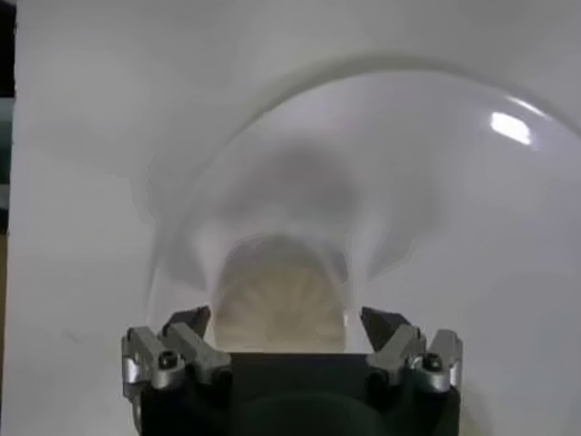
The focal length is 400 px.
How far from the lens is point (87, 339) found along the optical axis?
0.253 metres

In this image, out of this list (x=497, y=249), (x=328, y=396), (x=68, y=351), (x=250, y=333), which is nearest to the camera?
(x=328, y=396)

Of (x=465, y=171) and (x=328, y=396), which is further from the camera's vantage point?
(x=465, y=171)

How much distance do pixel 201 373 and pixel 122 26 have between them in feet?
0.776

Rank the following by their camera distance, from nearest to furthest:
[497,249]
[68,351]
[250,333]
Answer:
1. [250,333]
2. [68,351]
3. [497,249]

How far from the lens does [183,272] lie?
0.245 m

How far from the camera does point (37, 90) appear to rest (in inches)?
10.14

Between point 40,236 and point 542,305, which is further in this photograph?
point 542,305

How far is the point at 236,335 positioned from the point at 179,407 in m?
0.083

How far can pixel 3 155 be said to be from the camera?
0.731 metres

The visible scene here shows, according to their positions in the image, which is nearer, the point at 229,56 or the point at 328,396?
the point at 328,396

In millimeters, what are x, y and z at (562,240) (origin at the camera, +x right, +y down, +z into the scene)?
(179, 15, 273)

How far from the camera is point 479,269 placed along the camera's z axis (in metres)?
0.272

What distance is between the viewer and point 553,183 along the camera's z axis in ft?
0.880

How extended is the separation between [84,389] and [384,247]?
0.218 meters

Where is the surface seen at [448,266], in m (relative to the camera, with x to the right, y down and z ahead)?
(0.105, 0.032, 0.271)

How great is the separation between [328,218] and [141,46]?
17.1 cm

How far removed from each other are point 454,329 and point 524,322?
47mm

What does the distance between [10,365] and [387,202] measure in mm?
270

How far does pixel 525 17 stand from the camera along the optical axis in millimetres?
285

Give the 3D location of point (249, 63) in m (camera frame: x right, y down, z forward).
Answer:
(-0.028, -0.104, 0.269)

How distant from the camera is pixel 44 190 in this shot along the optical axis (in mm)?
255

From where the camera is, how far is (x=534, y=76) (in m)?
0.284
